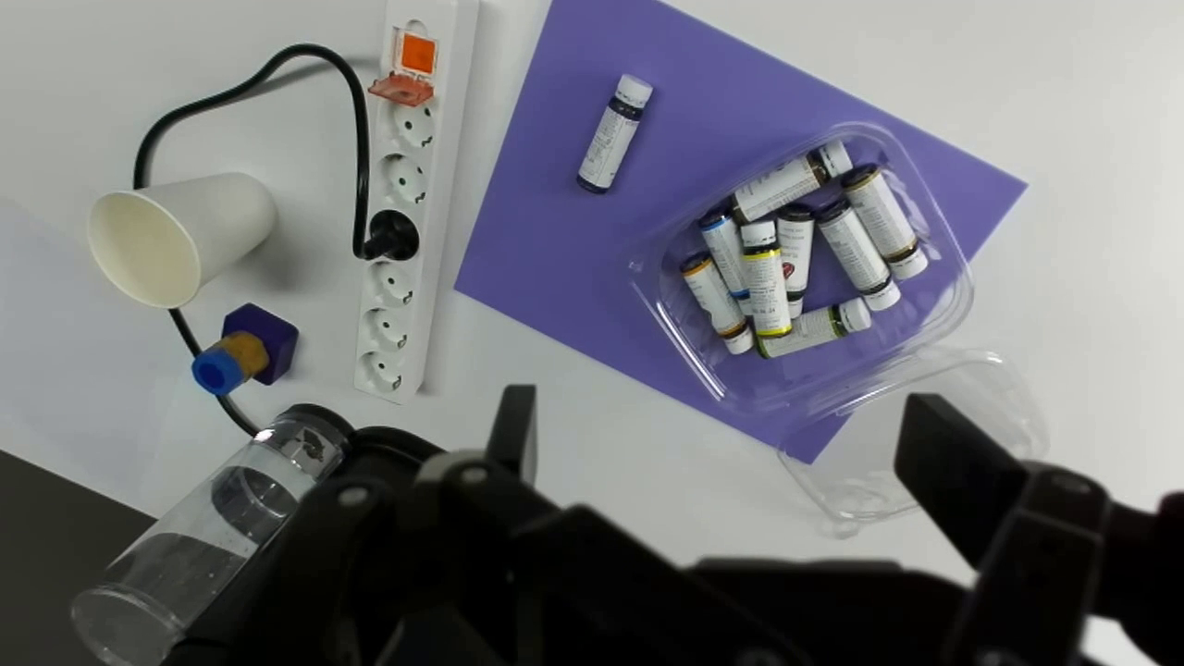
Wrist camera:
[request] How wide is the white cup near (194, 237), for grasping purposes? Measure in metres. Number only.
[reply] 0.085
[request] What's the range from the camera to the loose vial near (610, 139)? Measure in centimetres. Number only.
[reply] 45.9
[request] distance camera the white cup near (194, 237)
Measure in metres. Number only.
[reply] 0.472
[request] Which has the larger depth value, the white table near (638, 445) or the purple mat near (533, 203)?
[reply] white table
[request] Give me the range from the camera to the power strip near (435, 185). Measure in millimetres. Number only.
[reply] 495
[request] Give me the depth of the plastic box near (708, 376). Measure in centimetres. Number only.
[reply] 54.6
